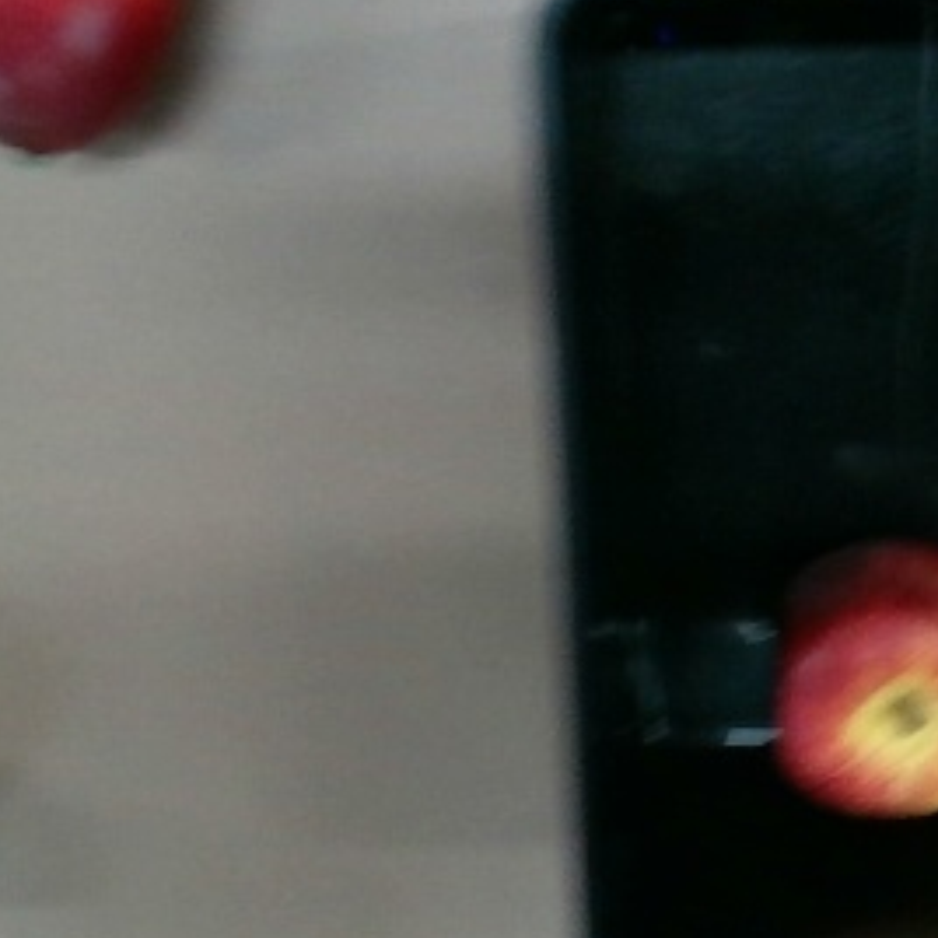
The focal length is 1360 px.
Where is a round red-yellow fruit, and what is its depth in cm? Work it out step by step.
Location: (904, 642)
Edge pixels: (897, 540), (897, 817)
Size in the image = 817 − 540 = 277 px
True size ≈ 7.5 cm
Distance from the camera = focal length × true size / size in the image = 1360 × 7.5 / 277 = 36.8 cm
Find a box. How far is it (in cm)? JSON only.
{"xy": [873, 204], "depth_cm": 36.0}
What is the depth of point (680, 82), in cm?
34.9
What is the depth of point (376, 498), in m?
0.402
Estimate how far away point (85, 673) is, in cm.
43.1
